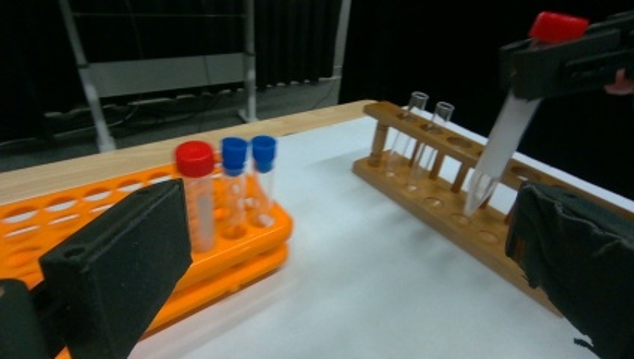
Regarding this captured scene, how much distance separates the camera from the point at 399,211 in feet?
1.11

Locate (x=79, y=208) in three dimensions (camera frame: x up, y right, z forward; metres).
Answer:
(-0.021, -0.167, 0.227)

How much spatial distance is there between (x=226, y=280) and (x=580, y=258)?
201 mm

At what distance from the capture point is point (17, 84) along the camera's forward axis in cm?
119.9

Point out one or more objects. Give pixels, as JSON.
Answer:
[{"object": "rack", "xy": [462, 202]}]

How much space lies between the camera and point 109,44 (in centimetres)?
160.5

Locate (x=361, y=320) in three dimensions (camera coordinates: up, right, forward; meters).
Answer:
(-0.100, 0.032, 0.230)

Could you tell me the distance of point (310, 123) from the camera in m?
0.55

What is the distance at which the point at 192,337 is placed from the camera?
0.21 metres

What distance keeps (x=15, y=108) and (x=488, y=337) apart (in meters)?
1.73

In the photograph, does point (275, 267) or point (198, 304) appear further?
point (275, 267)

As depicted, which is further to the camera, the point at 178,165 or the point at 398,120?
the point at 398,120

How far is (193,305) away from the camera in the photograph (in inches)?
8.24

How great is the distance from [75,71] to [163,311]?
204.1cm

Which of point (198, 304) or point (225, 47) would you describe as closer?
point (198, 304)

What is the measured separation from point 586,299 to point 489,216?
0.28 meters

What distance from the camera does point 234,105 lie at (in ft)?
6.80

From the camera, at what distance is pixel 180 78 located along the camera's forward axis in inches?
62.69
